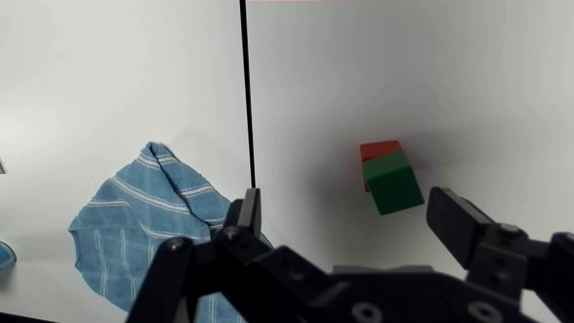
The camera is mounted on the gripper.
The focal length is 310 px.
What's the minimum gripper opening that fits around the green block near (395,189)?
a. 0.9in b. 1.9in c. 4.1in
b
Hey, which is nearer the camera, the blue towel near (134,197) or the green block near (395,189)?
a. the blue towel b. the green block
b
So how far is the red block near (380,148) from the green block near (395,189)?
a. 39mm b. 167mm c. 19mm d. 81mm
d
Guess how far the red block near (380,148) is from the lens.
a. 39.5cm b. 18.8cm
a
